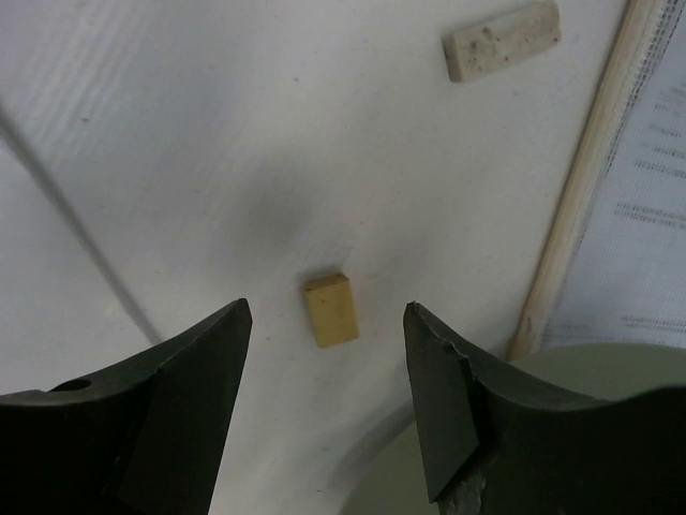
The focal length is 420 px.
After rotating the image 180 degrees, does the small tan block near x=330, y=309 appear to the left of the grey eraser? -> no
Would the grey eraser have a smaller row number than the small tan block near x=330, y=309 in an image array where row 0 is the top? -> yes
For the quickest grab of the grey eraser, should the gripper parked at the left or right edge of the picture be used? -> right
